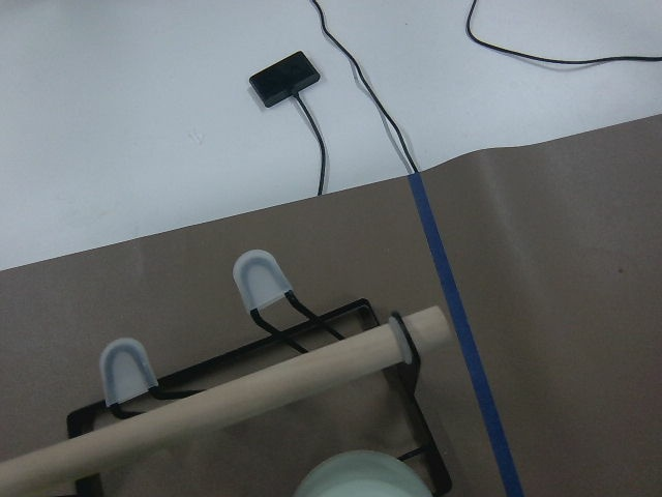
Looking at this photo, is the spot at pixel (52, 223) or the wooden rod at (228, 398) farther from where the picture was taken?
the spot at pixel (52, 223)
What's the camera depth reading for the spot at pixel (81, 414), in metres?
0.346 m
As seen in the photo, which lies farther from the camera: the spot at pixel (79, 301) or the spot at pixel (41, 220)?
the spot at pixel (41, 220)
